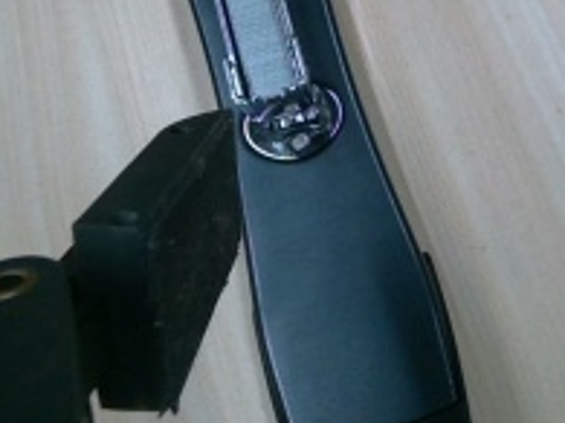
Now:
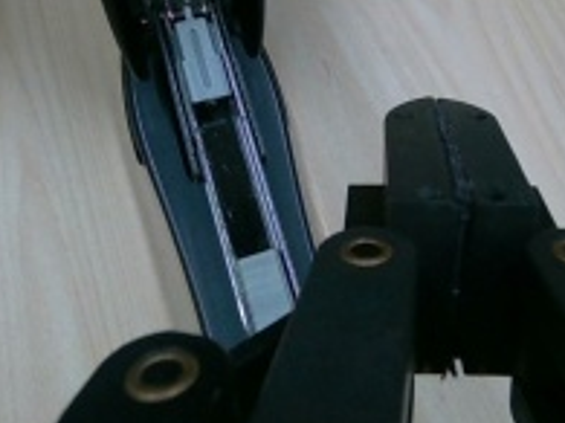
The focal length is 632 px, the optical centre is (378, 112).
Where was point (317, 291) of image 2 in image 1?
on the gripper
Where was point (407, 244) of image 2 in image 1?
on the gripper
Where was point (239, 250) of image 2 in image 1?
out of view
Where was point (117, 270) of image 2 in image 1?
[140, 23]
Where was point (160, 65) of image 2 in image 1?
out of view
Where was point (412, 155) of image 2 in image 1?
on the gripper
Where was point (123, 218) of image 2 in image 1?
out of view
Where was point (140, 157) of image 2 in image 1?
out of view
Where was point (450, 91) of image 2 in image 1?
out of view
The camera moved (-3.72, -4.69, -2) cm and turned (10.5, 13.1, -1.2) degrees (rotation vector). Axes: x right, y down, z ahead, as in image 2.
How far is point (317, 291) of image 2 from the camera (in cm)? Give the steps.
Match in image 1: it moves with the camera, so can't triangulate
Depth ~ 6.4 cm
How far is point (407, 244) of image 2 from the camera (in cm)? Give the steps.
Match in image 1: it moves with the camera, so can't triangulate
Depth ~ 7.2 cm
